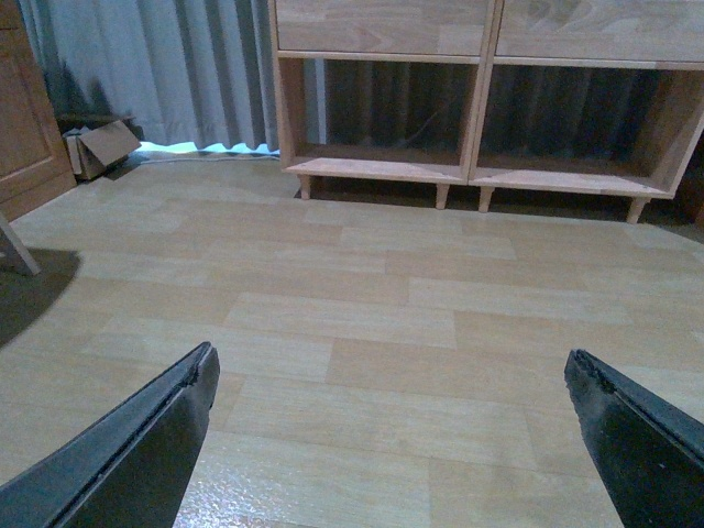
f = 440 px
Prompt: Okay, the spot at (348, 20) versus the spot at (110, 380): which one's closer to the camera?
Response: The spot at (110, 380).

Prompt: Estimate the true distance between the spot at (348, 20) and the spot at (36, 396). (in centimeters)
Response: About 114.9 cm.

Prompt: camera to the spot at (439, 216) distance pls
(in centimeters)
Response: About 139.2 cm.

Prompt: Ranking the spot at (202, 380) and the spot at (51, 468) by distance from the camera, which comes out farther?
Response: The spot at (202, 380).

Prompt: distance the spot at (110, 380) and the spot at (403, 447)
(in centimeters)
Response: About 52.9 cm.

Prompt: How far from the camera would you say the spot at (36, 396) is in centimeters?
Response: About 74.5 cm.

